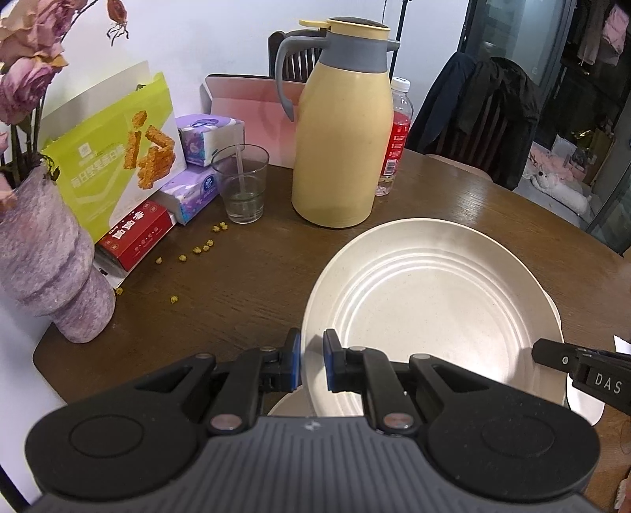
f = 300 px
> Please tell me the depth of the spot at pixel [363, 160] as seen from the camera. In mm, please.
393 mm.
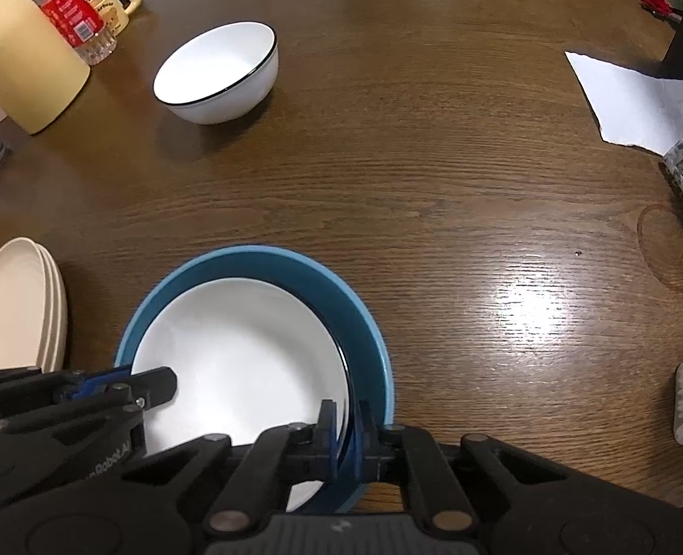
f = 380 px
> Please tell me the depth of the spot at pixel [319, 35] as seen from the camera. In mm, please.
359 mm.
